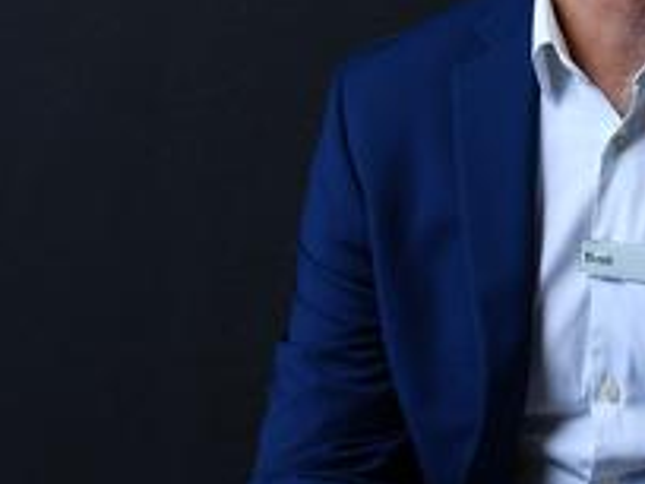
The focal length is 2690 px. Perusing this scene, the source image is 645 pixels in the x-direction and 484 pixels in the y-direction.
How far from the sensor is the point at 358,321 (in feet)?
8.49

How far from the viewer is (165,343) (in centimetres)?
347

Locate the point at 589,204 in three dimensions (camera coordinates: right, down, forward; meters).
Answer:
(0.25, -0.03, 2.49)

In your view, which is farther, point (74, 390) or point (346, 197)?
point (74, 390)

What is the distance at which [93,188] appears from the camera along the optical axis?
136 inches

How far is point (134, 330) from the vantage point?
11.4 feet

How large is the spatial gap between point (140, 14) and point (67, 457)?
574mm

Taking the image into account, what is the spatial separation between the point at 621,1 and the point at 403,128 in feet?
0.82

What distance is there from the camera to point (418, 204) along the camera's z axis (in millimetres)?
2546

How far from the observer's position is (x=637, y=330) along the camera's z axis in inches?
96.5

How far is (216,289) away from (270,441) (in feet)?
2.83

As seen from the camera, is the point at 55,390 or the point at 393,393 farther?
the point at 55,390

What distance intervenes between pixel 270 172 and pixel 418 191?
0.89m

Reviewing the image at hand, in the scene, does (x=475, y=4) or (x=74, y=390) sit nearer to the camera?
(x=475, y=4)

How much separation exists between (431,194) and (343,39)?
887 millimetres

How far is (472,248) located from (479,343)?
0.29 feet

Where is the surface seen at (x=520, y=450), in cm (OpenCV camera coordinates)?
(18, 19, 252)

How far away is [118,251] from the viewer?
3452mm

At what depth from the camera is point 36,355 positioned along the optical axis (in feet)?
11.4

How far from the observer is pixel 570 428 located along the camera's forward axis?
250 cm

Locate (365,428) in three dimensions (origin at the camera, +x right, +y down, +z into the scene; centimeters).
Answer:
(4, 18, 259)
